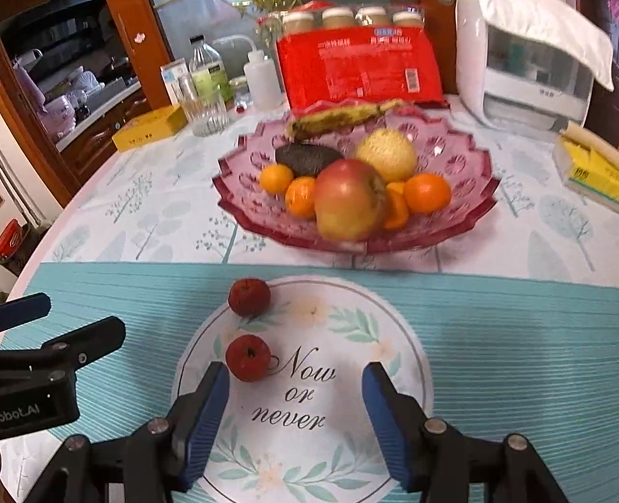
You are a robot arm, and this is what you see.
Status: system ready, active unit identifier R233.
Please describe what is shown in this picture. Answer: A robotic gripper is positioned before a table that holds a pink glass bowl of assorted fruit, two small dark red fruits and various household items.
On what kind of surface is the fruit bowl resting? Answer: A table with a patterned covering
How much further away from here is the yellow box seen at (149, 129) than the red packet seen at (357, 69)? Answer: around 126 mm
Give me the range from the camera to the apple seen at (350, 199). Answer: around 209 mm
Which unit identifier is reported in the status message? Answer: R233
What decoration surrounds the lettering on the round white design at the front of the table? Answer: The lettering is surrounded by green leaves and pale flowers.
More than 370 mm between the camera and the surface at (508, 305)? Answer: no
